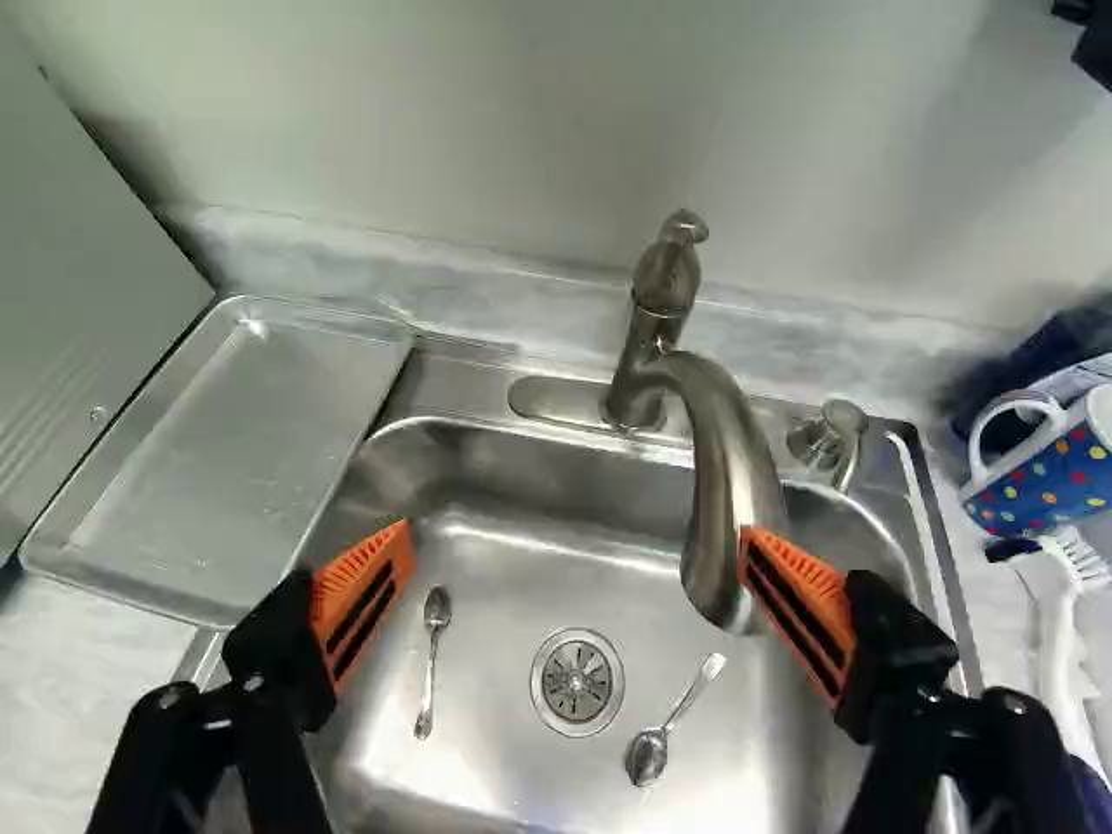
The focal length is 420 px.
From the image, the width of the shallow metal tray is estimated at 33 cm.
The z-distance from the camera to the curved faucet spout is 19 cm.
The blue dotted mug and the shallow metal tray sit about 72 cm from each other.
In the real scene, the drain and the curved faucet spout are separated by 43 cm, point to point.
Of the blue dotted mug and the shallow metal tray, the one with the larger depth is the shallow metal tray.
